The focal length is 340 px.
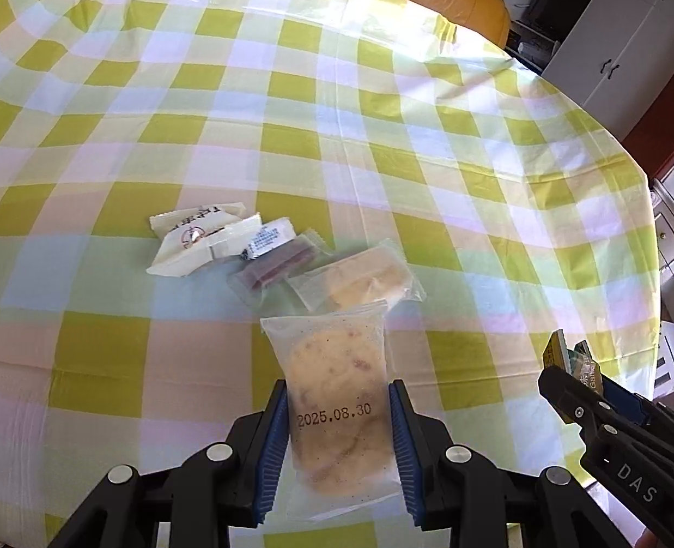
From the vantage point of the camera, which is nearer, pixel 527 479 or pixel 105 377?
pixel 527 479

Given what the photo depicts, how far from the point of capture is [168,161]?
0.788 ft

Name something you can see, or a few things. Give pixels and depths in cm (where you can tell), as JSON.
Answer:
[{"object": "tabletop", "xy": [285, 108], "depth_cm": 33.6}, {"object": "small white sachet", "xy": [269, 238], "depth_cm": 19.8}, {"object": "clear cookie packet", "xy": [334, 408]}, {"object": "white wrapped snack", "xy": [192, 242], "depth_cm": 16.0}]

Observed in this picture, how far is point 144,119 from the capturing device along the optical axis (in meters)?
0.264

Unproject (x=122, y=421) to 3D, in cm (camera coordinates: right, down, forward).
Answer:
(-10.6, 6.9, 12.8)

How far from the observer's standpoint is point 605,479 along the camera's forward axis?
78 mm

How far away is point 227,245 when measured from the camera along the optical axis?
0.174 m

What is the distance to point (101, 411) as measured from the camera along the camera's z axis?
12.6 centimetres

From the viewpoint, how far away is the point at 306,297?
0.191 meters

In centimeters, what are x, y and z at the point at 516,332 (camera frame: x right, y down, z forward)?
(15.1, 4.7, 25.2)

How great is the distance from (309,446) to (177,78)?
0.398 metres

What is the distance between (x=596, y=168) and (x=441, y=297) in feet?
1.106

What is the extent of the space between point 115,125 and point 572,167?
550mm

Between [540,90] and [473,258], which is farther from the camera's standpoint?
[540,90]

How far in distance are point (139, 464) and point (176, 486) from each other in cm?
9.3

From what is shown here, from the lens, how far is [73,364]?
13.3 centimetres

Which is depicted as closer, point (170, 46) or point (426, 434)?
point (426, 434)

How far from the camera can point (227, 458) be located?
0.230ft
